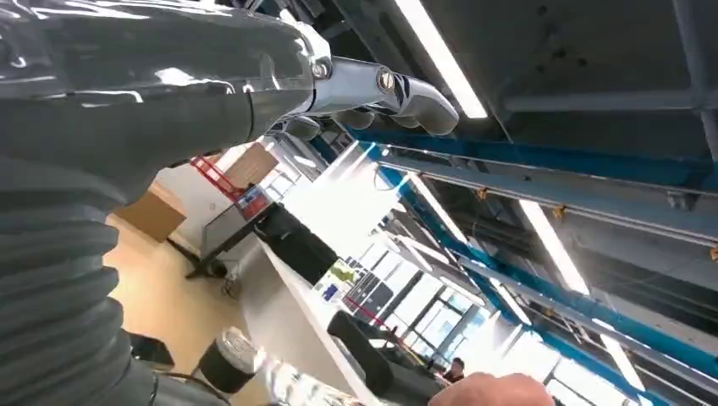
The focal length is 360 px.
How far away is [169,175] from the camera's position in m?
1.363

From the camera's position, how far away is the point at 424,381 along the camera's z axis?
0.489 metres
